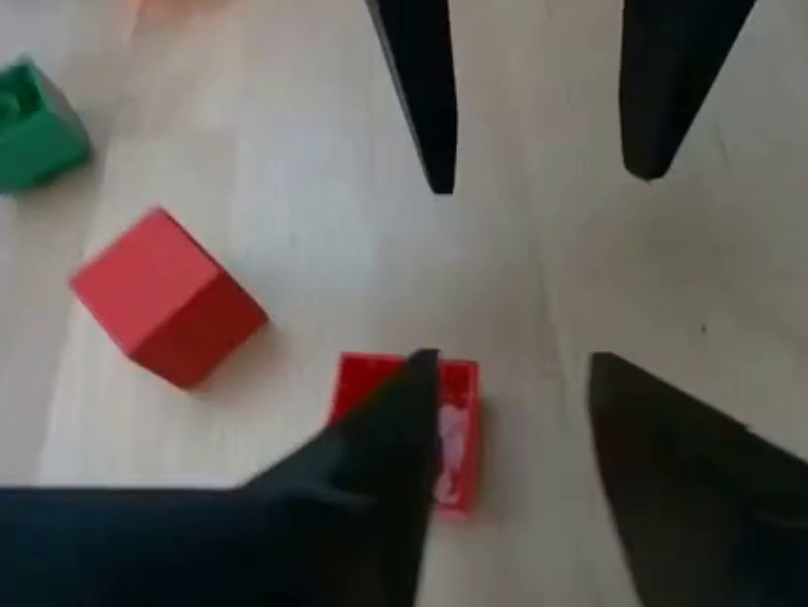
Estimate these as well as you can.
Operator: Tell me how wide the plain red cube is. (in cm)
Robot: 4 centimetres
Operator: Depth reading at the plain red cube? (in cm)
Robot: 14 centimetres
